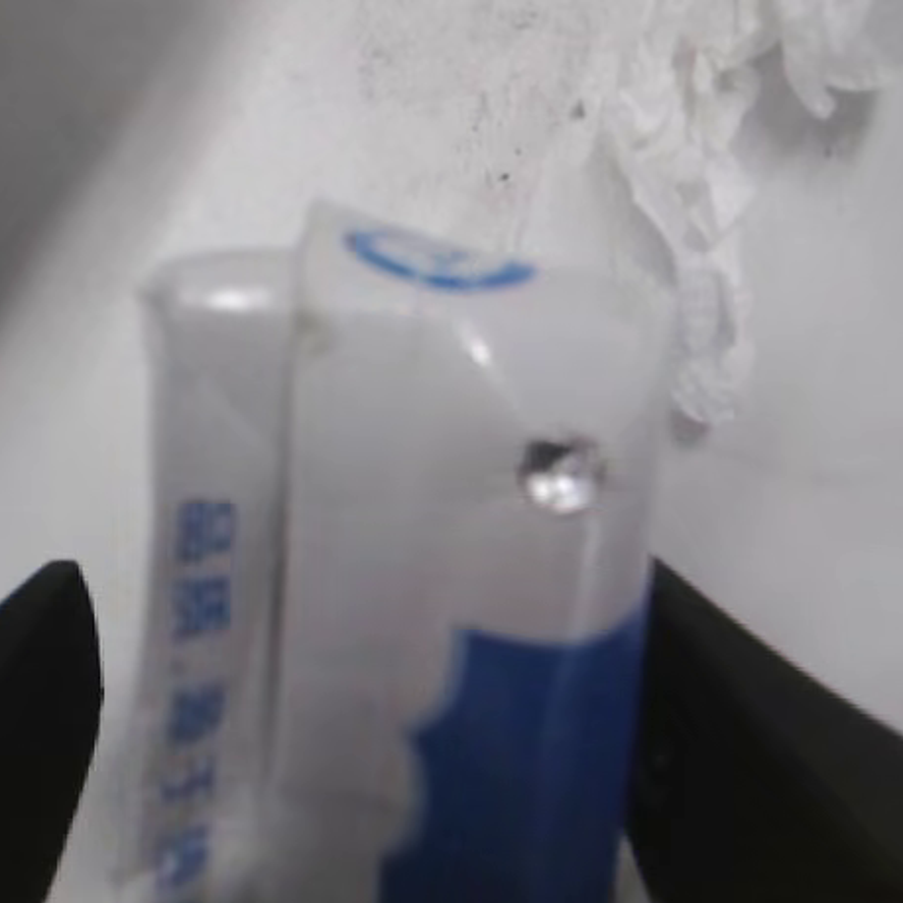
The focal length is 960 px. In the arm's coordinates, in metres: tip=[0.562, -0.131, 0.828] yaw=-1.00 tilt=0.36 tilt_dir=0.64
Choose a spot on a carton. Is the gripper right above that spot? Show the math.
Carton: at (416, 650)
Where the gripper would land: (350, 638)
Gap right in the picture ≈ 0.005 m
Gap up in the picture ≈ 0.016 m
Picture right, in the arm's axes = (cos(yaw), sin(yaw)) = (cos(-1.00), sin(-1.00)) = (0.540, -0.841)
Picture up, in the arm's axes = (-sin(yaw), cos(yaw)) = (0.841, 0.540)
Move = gap right × picture right + gap up × picture up = 0.005 × (0.540, -0.841) + 0.016 × (0.841, 0.540) = (0.016, 0.004) m
Goal = tip + move = (0.562, -0.131) + (0.016, 0.004) = (0.578, -0.127) m
Distance to move = √(0.016² + 0.004²) = 0.016 m
Lined up (within 0.02 m)? 0.016 < 0.02, so yes
